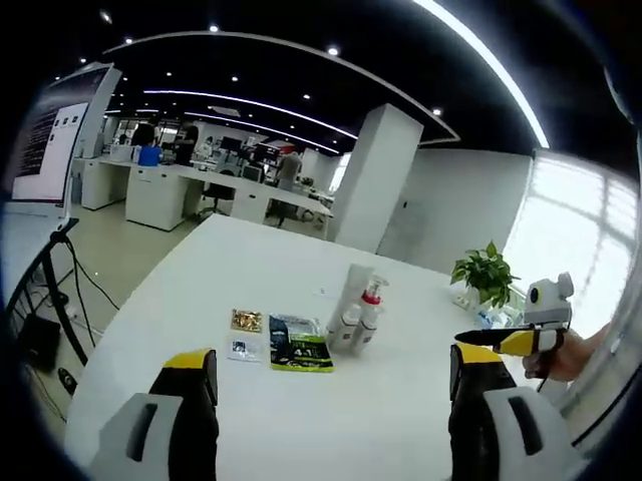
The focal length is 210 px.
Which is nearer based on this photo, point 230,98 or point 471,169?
point 471,169

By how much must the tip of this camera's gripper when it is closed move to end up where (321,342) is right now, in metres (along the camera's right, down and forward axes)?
(-0.015, 0.134, 0.291)

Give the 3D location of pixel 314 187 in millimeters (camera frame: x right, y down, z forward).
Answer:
(-420, -1763, 5499)

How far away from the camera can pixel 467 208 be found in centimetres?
239.9

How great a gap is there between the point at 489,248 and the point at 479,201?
6.083ft

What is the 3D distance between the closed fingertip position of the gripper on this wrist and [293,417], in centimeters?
22.1

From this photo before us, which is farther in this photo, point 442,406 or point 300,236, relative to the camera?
point 300,236

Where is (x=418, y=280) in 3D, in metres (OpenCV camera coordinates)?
(0.504, 0.151, 1.128)

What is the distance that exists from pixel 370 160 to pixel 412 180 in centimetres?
133.5

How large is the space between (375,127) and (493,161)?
1720mm

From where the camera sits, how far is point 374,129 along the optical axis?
248.4 centimetres

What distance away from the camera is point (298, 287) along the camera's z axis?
61.1 cm

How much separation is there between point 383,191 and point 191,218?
2.823 metres

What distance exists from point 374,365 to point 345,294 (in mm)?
175

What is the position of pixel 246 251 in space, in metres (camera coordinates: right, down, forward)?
(-0.295, -0.009, 0.706)

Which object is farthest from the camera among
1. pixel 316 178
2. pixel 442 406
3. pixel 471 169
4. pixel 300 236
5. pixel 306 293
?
pixel 316 178

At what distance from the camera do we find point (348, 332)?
38.3cm

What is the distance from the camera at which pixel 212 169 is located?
2867 mm

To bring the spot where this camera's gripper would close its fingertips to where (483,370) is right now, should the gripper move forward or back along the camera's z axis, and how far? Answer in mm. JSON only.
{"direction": "back", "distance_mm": 60}

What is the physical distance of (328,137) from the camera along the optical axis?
5.160 m

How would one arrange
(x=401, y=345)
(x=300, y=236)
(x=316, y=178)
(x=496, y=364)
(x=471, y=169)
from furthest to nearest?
(x=316, y=178) → (x=471, y=169) → (x=300, y=236) → (x=401, y=345) → (x=496, y=364)

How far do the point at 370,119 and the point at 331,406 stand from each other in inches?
129.77

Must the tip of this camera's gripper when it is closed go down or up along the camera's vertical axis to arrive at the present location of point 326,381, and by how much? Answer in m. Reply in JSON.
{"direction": "down", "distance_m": 0.173}

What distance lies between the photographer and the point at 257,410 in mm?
224

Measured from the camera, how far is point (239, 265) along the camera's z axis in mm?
601

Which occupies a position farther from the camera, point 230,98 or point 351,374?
point 230,98

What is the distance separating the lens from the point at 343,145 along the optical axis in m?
5.239
